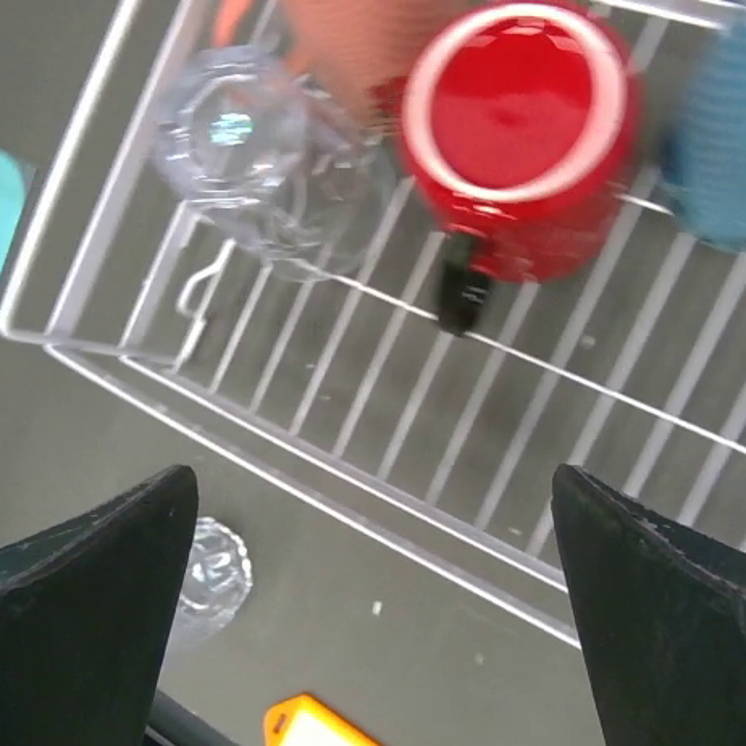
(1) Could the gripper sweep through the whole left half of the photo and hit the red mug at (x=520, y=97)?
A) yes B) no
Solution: B) no
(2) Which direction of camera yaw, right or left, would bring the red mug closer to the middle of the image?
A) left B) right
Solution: B) right
